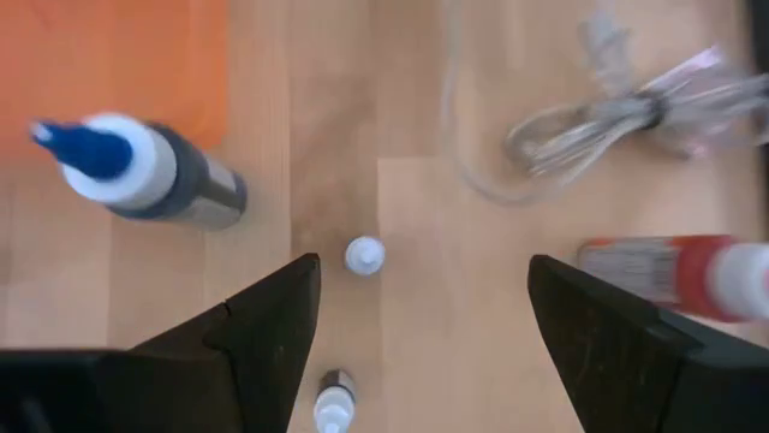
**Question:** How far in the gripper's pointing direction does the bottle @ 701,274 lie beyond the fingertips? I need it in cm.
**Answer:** about 3.3 centimeters

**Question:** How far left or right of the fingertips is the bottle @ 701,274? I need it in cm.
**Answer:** right: 10.9 centimeters

